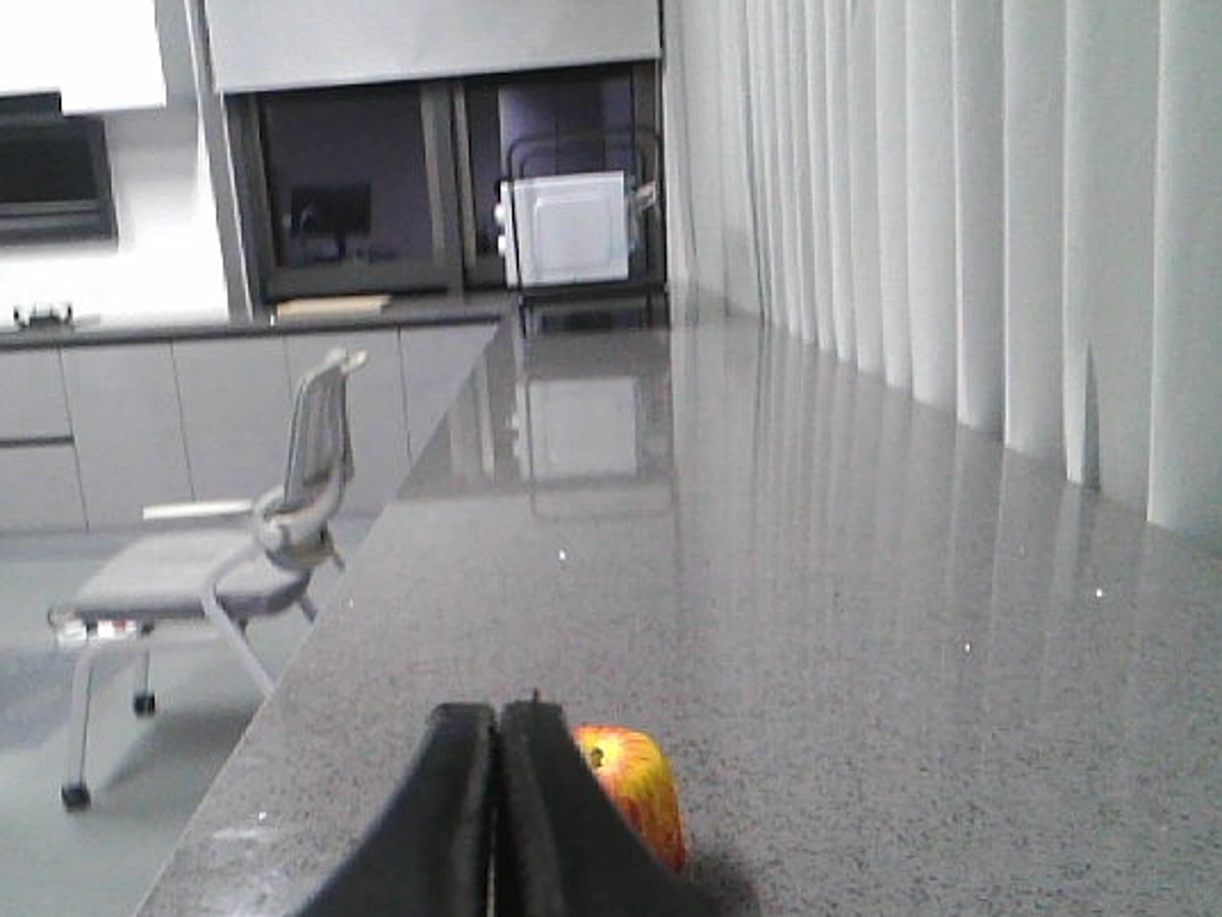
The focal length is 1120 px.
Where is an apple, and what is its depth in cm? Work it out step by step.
Location: (629, 765)
Edges: (602, 724), (684, 847)
Span in the image = √((684 − 602)² + (847 − 724)²) = 148 px
Actual span ≈ 5.8 cm
Depth = focal length × actual span / span in the image = 1120 × 5.8 / 148 = 43.9 cm
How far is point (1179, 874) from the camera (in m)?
0.457
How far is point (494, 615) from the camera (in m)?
0.808
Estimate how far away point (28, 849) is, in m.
2.154
